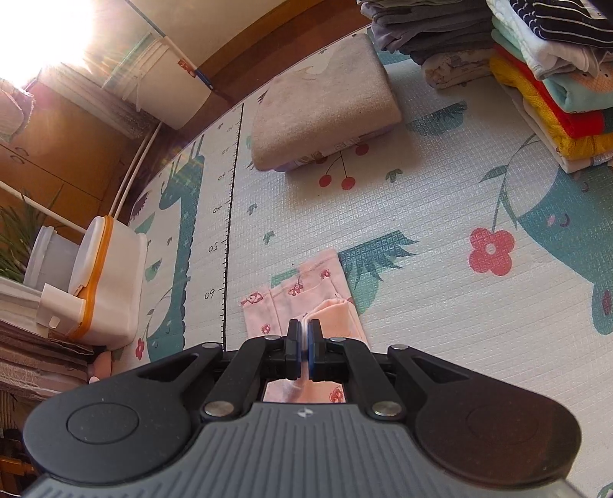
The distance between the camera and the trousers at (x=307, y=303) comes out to 36.3 cm.
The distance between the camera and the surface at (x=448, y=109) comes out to 35.1 cm.
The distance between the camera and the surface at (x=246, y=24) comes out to 102.5 cm.
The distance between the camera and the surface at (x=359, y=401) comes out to 6.0 cm.
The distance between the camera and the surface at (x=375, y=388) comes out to 6.3 cm.
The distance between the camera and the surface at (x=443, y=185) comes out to 32.3 cm.
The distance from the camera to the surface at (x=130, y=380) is 6.1 cm.
